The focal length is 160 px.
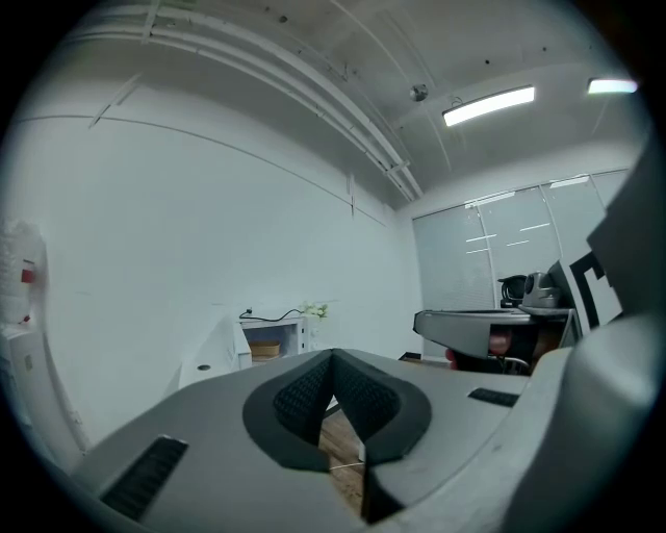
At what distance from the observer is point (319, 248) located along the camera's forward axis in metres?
1.45

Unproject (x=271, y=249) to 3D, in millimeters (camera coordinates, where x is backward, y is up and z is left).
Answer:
(-1111, 129, 467)

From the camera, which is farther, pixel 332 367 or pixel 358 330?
pixel 358 330

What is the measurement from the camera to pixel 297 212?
4.345ft

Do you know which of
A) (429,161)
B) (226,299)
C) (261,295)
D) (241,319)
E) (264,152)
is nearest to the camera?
(241,319)

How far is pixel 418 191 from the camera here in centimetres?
253.2

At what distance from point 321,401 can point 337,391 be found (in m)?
0.01

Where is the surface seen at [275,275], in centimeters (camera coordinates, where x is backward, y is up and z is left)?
(-110.3, -6.3, 43.0)

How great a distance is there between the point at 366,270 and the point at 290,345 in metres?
1.36

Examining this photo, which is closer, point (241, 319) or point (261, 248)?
point (241, 319)

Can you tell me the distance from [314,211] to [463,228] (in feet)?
8.20

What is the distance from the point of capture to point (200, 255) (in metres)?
0.77

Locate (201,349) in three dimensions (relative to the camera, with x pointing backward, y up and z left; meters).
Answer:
(-0.677, -0.474, 0.760)

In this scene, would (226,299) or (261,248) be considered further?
(261,248)

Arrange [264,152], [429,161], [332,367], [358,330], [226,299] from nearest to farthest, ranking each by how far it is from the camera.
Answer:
[332,367] < [226,299] < [264,152] < [358,330] < [429,161]

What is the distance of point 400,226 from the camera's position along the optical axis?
2968 millimetres

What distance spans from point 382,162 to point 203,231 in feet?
7.30

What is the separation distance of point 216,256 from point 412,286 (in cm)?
290.1

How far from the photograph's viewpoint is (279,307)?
108.1cm

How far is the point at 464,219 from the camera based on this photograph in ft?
7.16

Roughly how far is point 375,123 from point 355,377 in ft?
9.50

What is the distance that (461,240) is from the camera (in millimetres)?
2214

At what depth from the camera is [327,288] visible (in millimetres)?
1440
